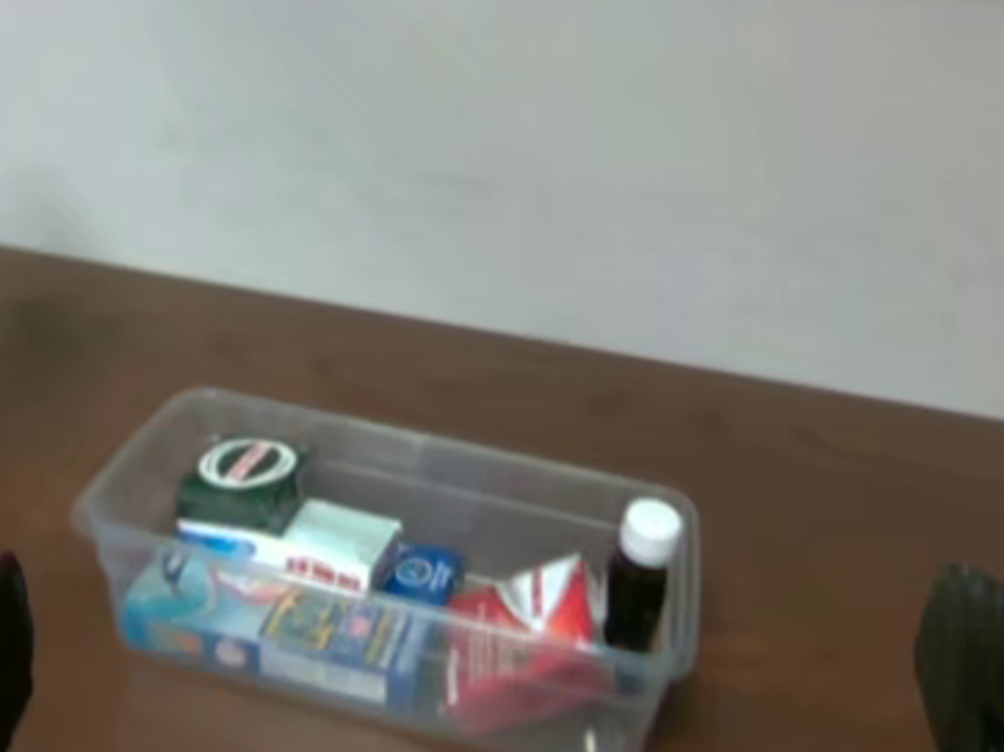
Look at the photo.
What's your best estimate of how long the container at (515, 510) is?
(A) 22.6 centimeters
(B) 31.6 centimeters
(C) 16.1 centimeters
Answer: B
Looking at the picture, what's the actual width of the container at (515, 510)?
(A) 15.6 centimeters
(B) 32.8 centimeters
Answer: A
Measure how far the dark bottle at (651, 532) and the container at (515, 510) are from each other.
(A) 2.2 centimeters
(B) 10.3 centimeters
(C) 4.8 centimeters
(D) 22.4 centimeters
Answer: B
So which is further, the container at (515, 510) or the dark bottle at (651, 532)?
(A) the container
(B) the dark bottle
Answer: A
